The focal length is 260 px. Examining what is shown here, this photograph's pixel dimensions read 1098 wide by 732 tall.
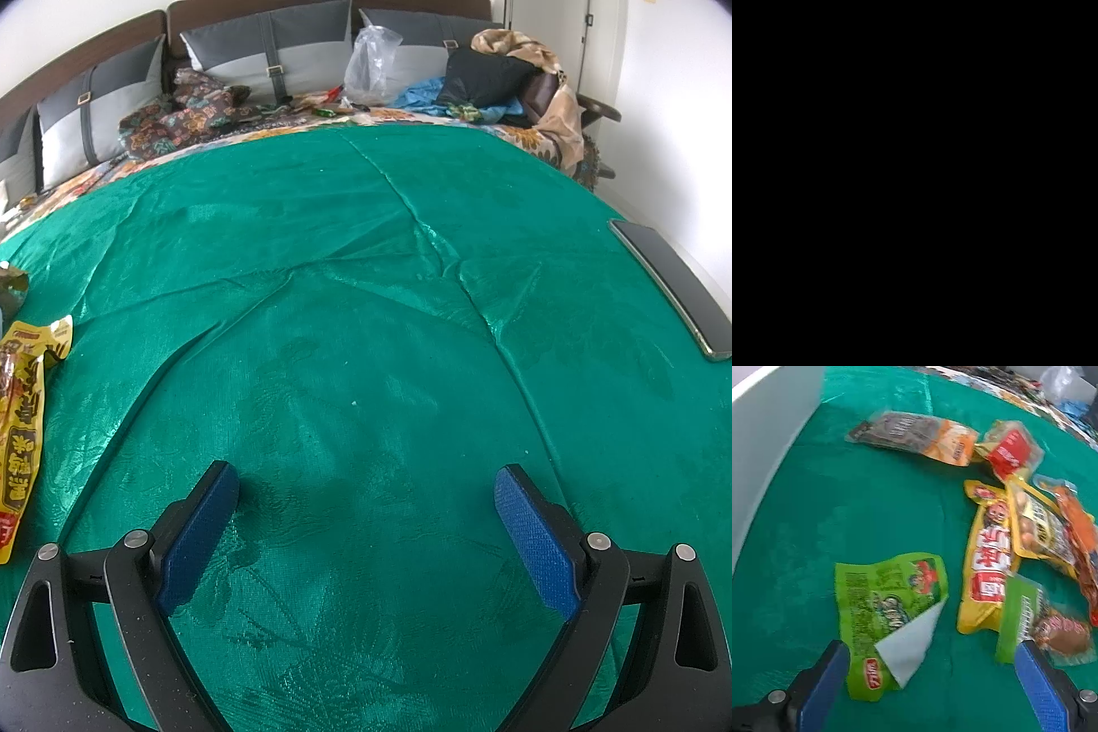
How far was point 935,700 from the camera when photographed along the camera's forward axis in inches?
5.52

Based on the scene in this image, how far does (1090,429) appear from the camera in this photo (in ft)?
3.134

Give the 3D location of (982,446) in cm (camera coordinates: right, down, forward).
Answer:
(7.0, -11.1, 25.3)

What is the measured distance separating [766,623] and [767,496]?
0.108 m

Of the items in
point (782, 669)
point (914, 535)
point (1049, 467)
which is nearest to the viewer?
point (782, 669)

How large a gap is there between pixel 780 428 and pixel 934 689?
0.234 metres

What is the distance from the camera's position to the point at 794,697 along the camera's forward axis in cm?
6.7

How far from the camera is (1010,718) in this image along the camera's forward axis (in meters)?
0.142

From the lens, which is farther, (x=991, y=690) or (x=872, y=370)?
(x=872, y=370)

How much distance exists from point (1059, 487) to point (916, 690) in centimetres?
25.2

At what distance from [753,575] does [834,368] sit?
41.9 cm

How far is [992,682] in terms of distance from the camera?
0.156 m

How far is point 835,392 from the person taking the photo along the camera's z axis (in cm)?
31.6

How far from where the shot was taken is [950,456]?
0.238 meters

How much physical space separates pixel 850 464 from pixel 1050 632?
0.228m

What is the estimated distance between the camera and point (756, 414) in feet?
0.416

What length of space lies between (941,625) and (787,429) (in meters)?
0.217

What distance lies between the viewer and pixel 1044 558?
19.9 cm

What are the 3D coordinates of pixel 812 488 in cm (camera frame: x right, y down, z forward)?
(-8.9, -5.4, 20.6)

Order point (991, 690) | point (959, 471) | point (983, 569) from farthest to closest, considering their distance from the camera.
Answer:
point (959, 471)
point (983, 569)
point (991, 690)

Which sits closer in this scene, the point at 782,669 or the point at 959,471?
the point at 782,669

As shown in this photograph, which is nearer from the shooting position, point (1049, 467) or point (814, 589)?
point (814, 589)

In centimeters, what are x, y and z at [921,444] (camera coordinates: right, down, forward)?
(0.5, -10.5, 24.4)
